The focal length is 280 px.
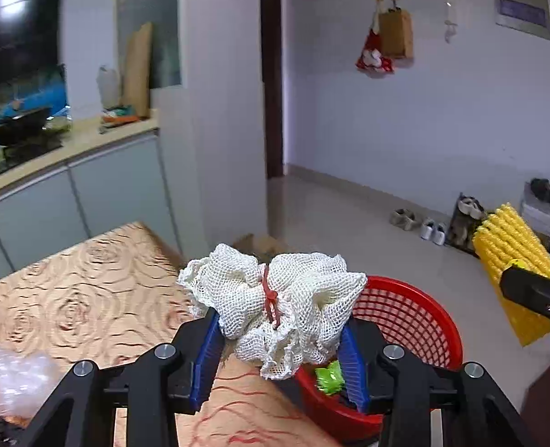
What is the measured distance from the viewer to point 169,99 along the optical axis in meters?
0.855

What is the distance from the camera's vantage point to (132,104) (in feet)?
3.186

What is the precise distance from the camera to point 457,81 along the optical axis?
1262 millimetres

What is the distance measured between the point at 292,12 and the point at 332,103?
86.7 cm

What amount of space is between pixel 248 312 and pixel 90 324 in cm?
29.5

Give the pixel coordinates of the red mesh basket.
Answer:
[408,315]

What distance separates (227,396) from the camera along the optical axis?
0.213m

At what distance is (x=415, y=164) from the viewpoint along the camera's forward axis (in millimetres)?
1710

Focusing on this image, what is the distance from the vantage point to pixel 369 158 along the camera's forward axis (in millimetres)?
1944

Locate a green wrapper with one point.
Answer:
(329, 376)

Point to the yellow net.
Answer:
(510, 259)

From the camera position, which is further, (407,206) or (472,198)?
(407,206)

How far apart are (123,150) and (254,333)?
1.041 meters

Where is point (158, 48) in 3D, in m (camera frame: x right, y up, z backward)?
(-0.425, 0.640, -0.816)

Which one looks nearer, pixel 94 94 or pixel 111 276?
pixel 111 276

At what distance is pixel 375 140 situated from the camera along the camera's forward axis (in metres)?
1.853

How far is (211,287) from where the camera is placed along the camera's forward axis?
10.2 centimetres

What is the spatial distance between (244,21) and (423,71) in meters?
1.220

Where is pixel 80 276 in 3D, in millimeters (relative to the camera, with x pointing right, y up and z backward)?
(-296, -79, -347)

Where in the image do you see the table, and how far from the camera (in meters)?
(94,292), 0.321 meters

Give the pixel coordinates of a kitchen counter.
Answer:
[48,155]

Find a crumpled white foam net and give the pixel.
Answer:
(277, 306)

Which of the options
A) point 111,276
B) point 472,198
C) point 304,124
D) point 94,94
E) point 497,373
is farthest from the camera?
point 304,124
